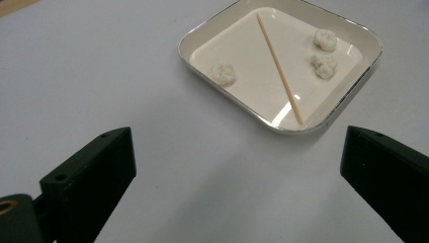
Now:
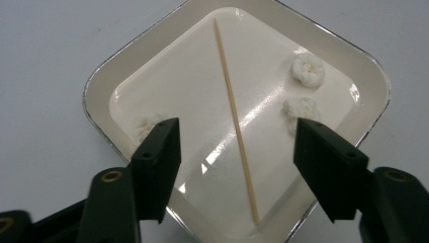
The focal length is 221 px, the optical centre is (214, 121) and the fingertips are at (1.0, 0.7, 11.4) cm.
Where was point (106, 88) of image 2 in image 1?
[189, 50]
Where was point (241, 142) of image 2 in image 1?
[284, 79]
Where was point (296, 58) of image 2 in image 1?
[318, 31]
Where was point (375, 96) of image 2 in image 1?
[372, 52]
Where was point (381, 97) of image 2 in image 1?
[376, 50]
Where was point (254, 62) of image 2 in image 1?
[287, 37]
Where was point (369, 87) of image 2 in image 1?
[367, 47]
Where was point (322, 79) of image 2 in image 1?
[335, 44]
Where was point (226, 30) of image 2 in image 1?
[265, 20]
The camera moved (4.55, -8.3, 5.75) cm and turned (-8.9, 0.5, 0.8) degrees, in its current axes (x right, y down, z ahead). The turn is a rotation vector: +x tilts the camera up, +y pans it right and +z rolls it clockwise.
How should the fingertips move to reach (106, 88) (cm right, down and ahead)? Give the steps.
Match in image 1: (189, 50)
Lens distortion: small
With the camera's turn undone = (189, 50) rotated by (8.9, -0.5, -0.8) degrees = (184, 10)
Parallax in x = 184 - 106 = 78 px
Pixels from centre = 184 - 214 = -30 px
Depth = (focal length · move right - pixels from centre · move ahead) / parallax = (221 · 4.55 - (-30) · 5.75) / 78 = (1005.55 - (-172.5)) / 78 = 1178.05 / 78 = 15.1 cm
Right of the camera = (x - centre x) · depth / focal length = (106 - 214) · 15.1 / 221 = -7.4 cm
Down from the camera = (y - centre y) · depth / focal length = (88 - 121) · 15.1 / 221 = -2.3 cm
From the fingertips = (right, down, depth) - fingertips = (-7.4, -2.3, 15.1) - (1.0, 0.7, 11.4) = (-8.4, -3.0, 3.7) cm
Is that point where the fingertips would close? no
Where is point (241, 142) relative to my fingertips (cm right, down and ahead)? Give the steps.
Match in image 1: (284, 79)
Lens distortion: small
With the camera's turn undone = (284, 79) rotated by (8.9, -0.5, -0.8) degrees = (284, 41)
Parallax in y = 41 - 142 = -101 px
Pixels from centre = 41 - 121 = -80 px
Depth = (focal length · move down - pixels from centre · move ahead) / parallax = (221 · (-8.3) - (-80) · 5.75) / (-101) = (-1834.3 - (-460)) / (-101) = -1374.3 / (-101) = 13.6 cm
Right of the camera = (x - centre x) · depth / focal length = (241 - 214) · 13.6 / 221 = 1.7 cm
Down from the camera = (y - centre y) · depth / focal length = (142 - 121) · 13.6 / 221 = 1.3 cm
From the fingertips = (right, down, depth) - fingertips = (1.7, 1.3, 13.6) - (1.0, 0.7, 11.4) = (0.7, 0.6, 2.2) cm
Is that point where the fingertips would close? no
